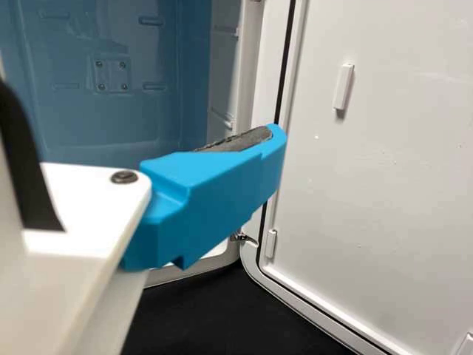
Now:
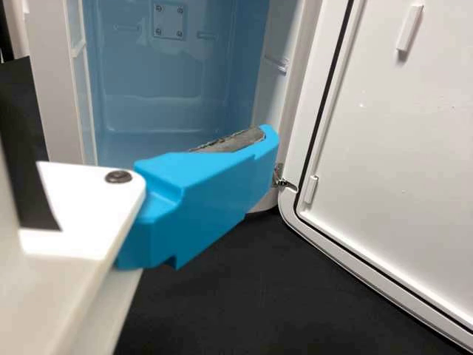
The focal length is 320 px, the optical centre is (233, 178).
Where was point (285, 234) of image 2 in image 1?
[250, 290]
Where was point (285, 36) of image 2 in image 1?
[228, 92]
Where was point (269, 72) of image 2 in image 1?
[217, 124]
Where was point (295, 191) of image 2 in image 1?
[256, 245]
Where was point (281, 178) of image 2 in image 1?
[241, 232]
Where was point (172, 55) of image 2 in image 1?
[119, 108]
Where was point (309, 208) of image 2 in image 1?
[271, 262]
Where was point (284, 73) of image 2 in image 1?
[230, 129]
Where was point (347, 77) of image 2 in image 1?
[291, 133]
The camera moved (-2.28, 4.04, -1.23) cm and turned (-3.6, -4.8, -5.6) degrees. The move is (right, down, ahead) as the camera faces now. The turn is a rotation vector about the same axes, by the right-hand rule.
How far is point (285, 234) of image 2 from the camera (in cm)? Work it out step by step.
Match in image 1: (250, 290)
Lens distortion: small
Without the rotation = (250, 290) rotated by (3.6, 4.8, 5.6) degrees = (266, 271)
Shift in y = 271 − 234 = 37 px
Pixels from centre = 271 − 178 = 93 px
Depth = (focal length × move down − pixels from centre × move ahead) / shift = (320 × 4.04 − 93 × (-1.23)) / 37 = (1292.8 − (-114.39)) / 37 = 1407.19 / 37 = 38.0 cm
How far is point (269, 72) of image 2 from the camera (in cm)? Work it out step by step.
Match in image 1: (217, 124)
Lens distortion: small
Without the rotation = (217, 124) rotated by (3.6, 4.8, 5.6) degrees = (250, 103)
Shift in y = 103 − 72 = 31 px
Pixels from centre = 103 − 178 = -75 px
Depth = (focal length × move down − pixels from centre × move ahead) / shift = (320 × 4.04 − (-75) × (-1.23)) / 31 = (1292.8 − 92.25) / 31 = 1200.55 / 31 = 38.7 cm
